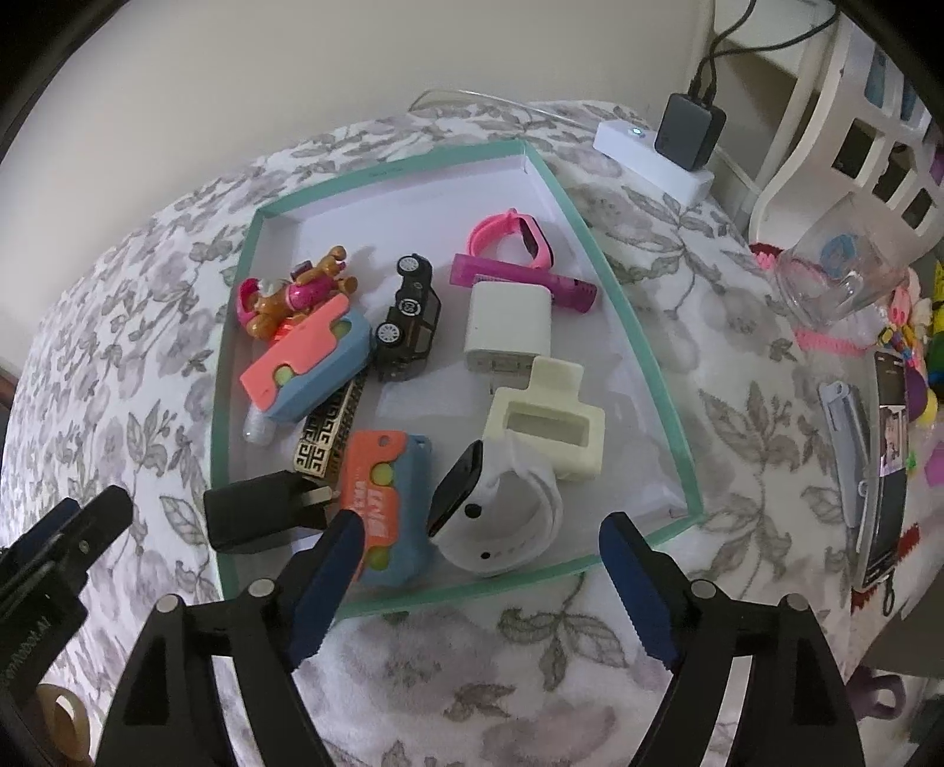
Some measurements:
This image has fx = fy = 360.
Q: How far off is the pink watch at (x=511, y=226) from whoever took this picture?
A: 22.0 centimeters.
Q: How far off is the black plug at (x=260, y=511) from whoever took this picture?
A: 13.5 centimeters.
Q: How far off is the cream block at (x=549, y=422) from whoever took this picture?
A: 16.0 centimeters.
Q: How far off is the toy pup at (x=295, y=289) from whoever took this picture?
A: 18.4 centimeters.
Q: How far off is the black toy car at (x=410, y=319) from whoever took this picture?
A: 17.2 centimeters.
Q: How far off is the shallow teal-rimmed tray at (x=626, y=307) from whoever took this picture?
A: 17.4 centimeters.
